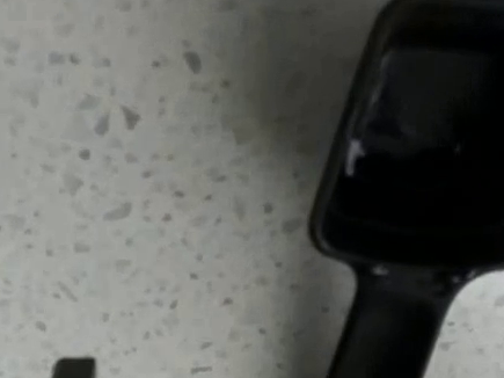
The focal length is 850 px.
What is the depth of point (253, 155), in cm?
17.4
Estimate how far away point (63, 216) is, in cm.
18.4
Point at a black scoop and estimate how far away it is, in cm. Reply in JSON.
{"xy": [462, 128], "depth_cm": 14.5}
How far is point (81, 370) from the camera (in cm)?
14.8
